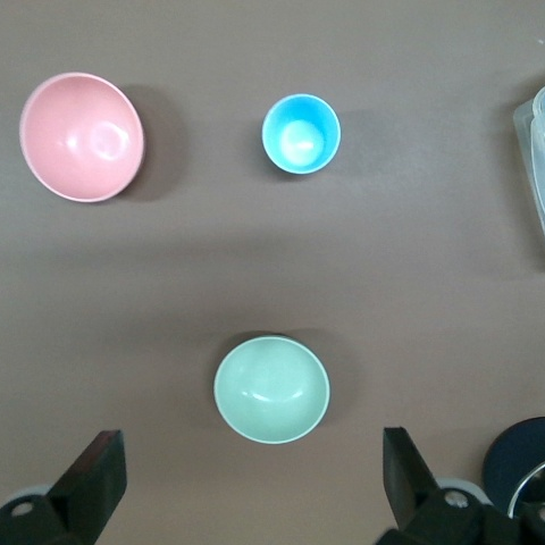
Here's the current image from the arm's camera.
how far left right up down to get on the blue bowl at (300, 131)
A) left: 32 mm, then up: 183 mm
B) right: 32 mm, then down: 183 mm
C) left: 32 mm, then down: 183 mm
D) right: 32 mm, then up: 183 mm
D) right: 32 mm, then up: 183 mm
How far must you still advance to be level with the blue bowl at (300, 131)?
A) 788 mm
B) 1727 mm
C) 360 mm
C) 360 mm
